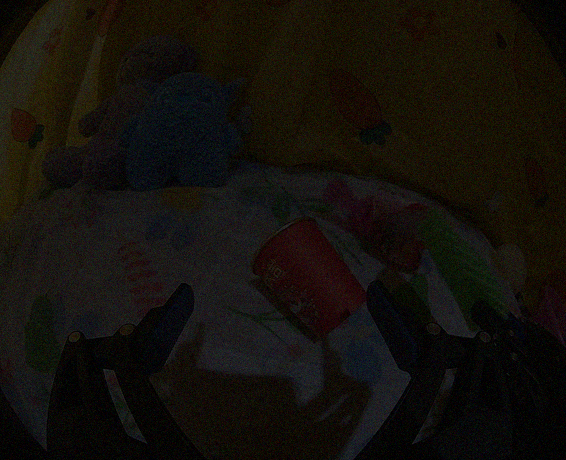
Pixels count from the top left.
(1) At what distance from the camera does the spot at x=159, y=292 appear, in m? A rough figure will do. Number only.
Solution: 0.17
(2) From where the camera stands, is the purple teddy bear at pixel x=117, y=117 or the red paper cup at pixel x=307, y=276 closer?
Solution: red paper cup
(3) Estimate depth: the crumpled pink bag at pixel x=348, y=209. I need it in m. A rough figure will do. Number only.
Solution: 0.27
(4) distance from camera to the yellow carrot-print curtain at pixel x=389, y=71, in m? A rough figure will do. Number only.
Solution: 0.28
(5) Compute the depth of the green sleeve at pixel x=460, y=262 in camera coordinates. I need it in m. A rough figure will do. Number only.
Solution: 0.12
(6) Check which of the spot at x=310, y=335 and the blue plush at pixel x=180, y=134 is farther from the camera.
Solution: blue plush at pixel x=180, y=134
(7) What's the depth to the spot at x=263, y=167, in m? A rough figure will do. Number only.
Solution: 0.37
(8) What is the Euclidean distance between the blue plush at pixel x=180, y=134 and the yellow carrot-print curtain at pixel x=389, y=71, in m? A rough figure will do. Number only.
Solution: 0.37
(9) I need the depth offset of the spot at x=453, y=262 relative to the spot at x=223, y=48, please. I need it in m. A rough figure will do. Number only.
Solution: -0.15
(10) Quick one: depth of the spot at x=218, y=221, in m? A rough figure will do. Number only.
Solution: 0.26
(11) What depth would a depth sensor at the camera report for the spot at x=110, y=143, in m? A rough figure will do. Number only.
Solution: 0.22
